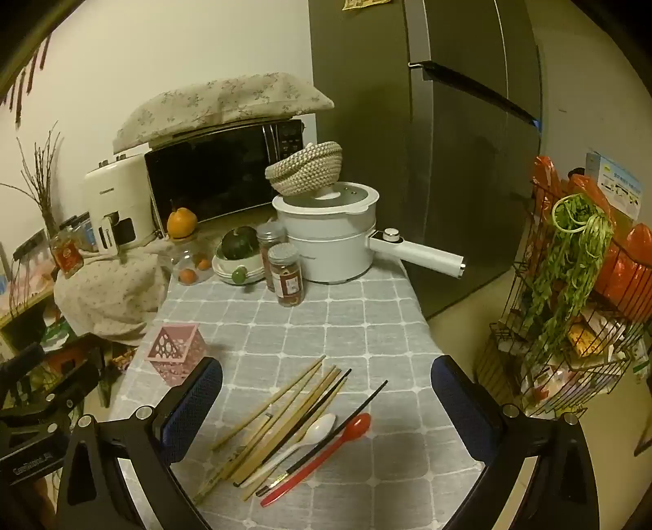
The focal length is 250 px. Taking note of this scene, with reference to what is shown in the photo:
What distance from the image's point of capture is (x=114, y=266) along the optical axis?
1.815 ft

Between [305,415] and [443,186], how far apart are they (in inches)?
22.96

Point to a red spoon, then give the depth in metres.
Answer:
[326,453], 0.267 metres

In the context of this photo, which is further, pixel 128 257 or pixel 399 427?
pixel 128 257

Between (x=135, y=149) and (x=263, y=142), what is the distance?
0.473 metres

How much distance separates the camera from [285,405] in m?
0.332

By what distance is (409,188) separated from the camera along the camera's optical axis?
1.915 feet

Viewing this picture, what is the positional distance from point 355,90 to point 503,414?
843 millimetres

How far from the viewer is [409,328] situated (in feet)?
1.438

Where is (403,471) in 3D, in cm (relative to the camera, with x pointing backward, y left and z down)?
(-23.8, -9.2, 22.6)

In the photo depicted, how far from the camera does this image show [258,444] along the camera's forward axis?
0.924 ft

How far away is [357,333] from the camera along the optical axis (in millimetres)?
442

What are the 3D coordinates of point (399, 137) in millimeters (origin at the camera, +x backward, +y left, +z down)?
(-539, -182, -381)

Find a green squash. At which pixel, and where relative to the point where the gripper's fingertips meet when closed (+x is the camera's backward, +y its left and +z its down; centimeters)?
[238,253], offset (-42.2, 20.6, -11.4)

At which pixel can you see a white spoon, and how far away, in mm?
(304,442), 282 mm

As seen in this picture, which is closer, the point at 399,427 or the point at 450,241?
the point at 399,427

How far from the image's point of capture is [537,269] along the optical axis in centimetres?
35.6

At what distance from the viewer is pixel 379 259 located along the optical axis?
0.632 metres

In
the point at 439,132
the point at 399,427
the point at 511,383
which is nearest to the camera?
the point at 399,427

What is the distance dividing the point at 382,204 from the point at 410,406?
0.564 m
